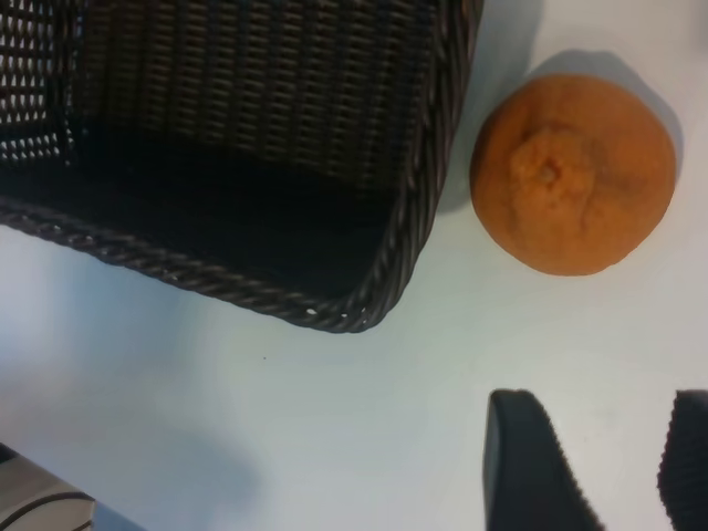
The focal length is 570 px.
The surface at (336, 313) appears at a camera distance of 0.264 m.
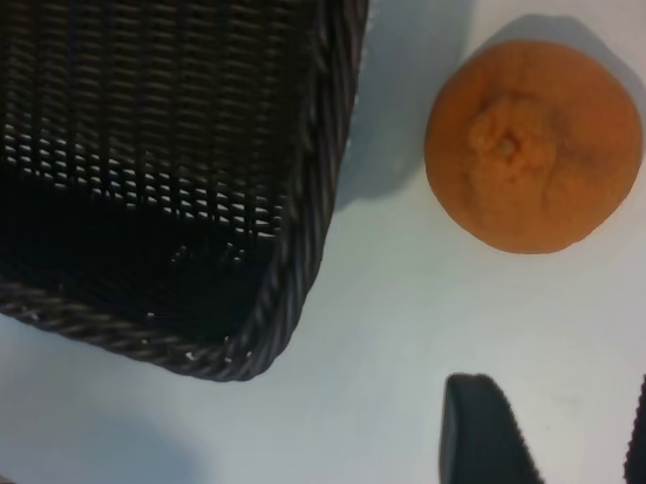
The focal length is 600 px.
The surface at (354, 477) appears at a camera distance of 0.373 m.
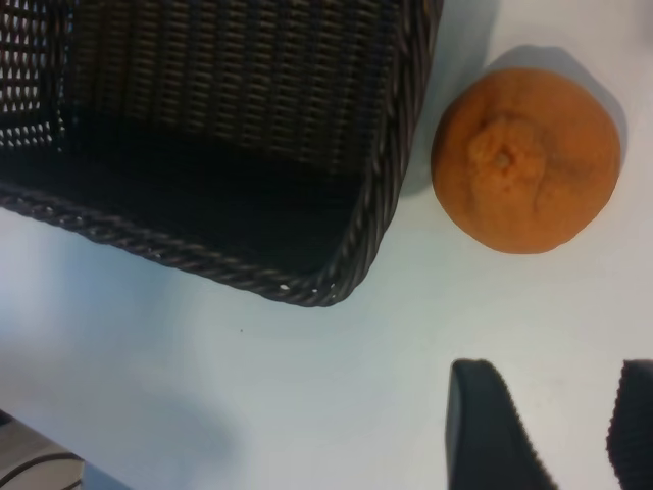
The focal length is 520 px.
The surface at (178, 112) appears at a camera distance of 0.392 m.
